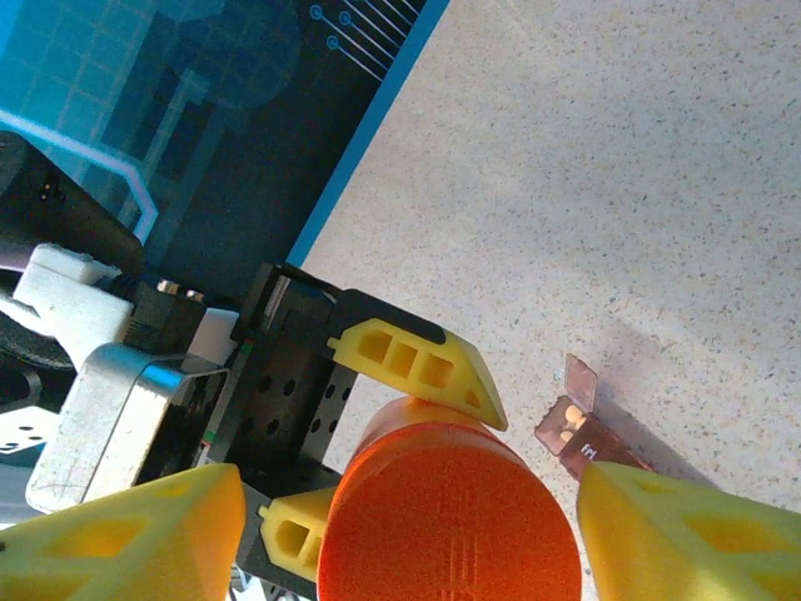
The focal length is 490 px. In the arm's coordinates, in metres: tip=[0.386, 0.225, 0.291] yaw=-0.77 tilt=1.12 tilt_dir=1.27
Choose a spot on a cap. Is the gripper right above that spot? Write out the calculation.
Cap: pixel (451, 526)
Spot straight below the gripper: (409, 487)
Gap right in the picture ≈ 0.004 m
Gap up in the picture ≈ -0.007 m
Picture right, in the arm's axes = (cos(yaw), sin(yaw)) = (cos(-0.77), sin(-0.77)) = (0.718, -0.696)
Picture up, in the arm's axes = (-sin(yaw), cos(yaw)) = (0.696, 0.718)
Move = gap right × picture right + gap up × picture up = 0.004 × (0.718, -0.696) + (-0.007) × (0.696, 0.718) = (-0.002, -0.008) m
Goal = tip + move = (0.386, 0.225) + (-0.002, -0.008) = (0.384, 0.217) m
Distance to move = √((-0.002)² + (-0.008)²) = 0.008 m
Lined up (within 0.02 m)? 0.008 < 0.02, so yes
